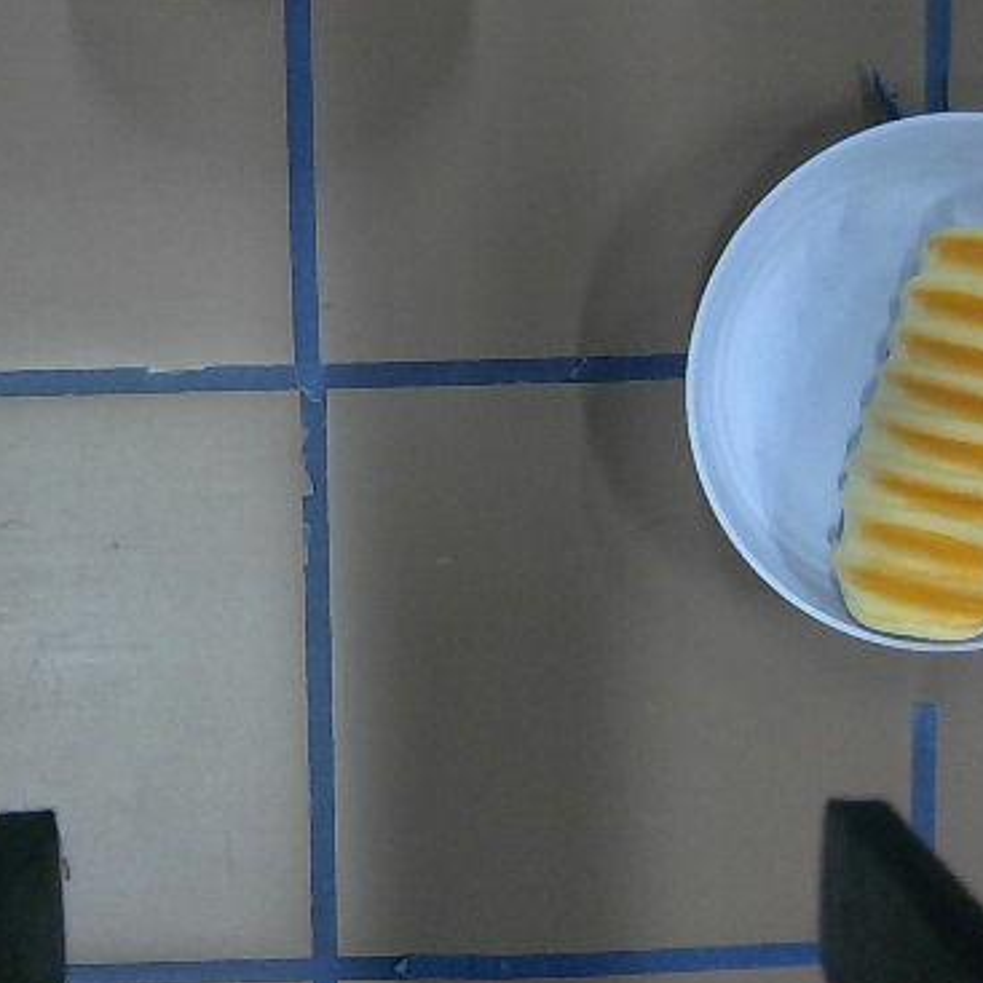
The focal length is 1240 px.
From the hand's current position, the bread is to the right.
Measured along the approach axis, the fingertips are short of the bread by twenty-eight centimetres.
